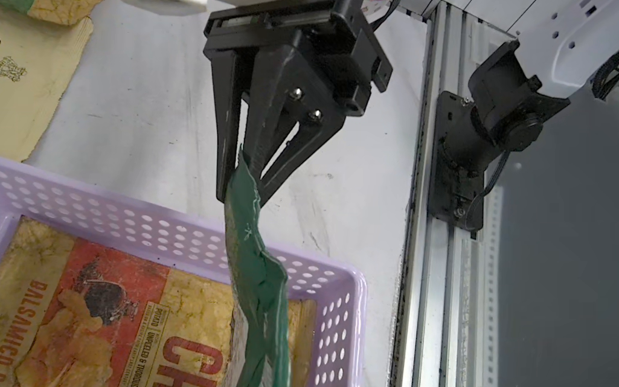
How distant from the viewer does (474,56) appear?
67.3 cm

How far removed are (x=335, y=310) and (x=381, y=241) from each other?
5.37 inches

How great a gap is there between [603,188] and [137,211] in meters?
0.633

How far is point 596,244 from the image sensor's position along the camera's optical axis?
0.580 metres

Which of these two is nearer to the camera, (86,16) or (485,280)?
(86,16)

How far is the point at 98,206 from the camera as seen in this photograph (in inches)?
11.90

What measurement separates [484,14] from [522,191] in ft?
1.001

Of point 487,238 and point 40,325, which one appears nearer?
point 40,325

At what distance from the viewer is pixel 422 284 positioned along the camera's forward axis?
0.465 metres

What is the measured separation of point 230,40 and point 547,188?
516mm

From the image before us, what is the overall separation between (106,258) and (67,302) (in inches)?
1.82

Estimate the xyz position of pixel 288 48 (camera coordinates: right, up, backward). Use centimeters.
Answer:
(-1.2, 6.8, -21.0)

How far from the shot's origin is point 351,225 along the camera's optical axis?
18.31 inches

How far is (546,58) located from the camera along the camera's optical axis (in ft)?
1.412

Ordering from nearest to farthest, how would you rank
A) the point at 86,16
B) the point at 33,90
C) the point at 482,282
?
the point at 33,90
the point at 86,16
the point at 482,282

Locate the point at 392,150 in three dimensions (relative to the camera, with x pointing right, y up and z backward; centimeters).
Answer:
(10.0, 4.9, -53.8)

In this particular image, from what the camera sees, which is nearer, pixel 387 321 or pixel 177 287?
pixel 177 287

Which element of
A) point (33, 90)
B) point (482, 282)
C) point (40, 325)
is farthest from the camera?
point (482, 282)

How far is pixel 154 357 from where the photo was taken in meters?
0.319

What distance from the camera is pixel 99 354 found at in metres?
0.304

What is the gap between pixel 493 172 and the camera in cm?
57.1

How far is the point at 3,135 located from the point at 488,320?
1.734ft

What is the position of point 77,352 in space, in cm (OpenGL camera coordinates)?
(-18.7, -12.1, -29.8)
